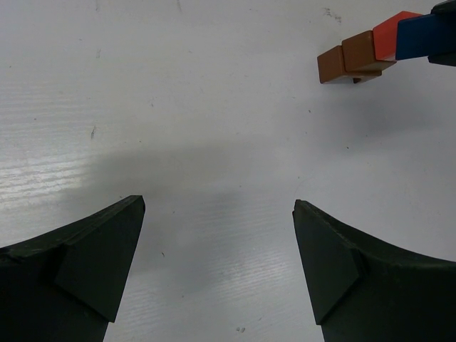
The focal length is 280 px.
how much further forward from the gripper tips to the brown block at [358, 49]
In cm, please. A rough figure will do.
17cm.
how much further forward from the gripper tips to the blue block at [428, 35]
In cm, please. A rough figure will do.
13cm.
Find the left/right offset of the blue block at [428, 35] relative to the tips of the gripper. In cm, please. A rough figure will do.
16cm right.
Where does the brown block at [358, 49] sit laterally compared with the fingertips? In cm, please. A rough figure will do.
13cm right.
